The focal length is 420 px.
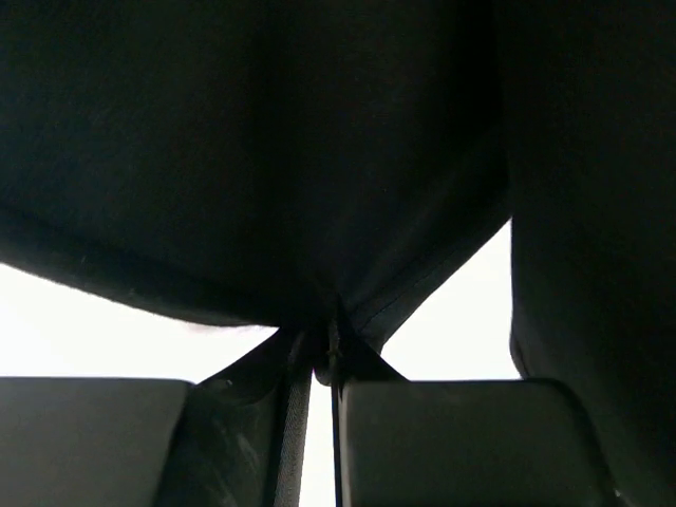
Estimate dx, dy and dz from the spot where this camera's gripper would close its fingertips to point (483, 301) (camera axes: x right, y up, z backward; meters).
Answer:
(0.080, -0.006, -0.062)

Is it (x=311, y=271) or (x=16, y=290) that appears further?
(x=311, y=271)

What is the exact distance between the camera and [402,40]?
0.104m

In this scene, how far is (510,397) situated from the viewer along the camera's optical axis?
0.033 metres

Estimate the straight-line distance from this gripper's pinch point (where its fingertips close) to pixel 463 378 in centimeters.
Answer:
14.6

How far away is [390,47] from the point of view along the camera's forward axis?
104 millimetres

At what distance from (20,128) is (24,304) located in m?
0.047

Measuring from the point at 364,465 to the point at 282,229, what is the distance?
9.2 cm

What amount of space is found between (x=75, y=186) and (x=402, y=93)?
8.3 cm

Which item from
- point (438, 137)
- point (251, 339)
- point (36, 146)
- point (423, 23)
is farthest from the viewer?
point (251, 339)

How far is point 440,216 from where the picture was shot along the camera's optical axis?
139mm

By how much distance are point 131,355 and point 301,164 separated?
79 mm

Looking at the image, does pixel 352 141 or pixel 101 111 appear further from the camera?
pixel 352 141

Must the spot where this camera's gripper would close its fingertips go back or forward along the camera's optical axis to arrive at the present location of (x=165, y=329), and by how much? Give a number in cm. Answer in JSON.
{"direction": "back", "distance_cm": 2.3}

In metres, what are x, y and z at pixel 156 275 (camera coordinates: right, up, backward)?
(-0.045, -0.004, -0.102)

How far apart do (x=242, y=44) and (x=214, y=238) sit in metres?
0.047

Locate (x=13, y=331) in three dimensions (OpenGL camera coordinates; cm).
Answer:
(-8.2, -1.9, -10.4)

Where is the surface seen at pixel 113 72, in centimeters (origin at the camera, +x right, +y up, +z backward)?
(-4.4, 3.6, -8.0)

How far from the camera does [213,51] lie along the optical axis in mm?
86

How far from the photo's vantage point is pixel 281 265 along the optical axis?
12.2 centimetres

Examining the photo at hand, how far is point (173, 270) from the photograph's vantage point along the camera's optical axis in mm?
105

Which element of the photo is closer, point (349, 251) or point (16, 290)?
point (16, 290)

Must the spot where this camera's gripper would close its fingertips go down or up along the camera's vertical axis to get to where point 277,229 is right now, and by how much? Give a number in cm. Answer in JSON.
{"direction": "up", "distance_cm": 2.4}

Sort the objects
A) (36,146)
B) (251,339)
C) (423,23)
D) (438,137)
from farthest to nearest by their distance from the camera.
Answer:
1. (251,339)
2. (438,137)
3. (423,23)
4. (36,146)

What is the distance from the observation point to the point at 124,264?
97 millimetres

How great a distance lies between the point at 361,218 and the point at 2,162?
8.6 cm

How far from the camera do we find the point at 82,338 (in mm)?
116
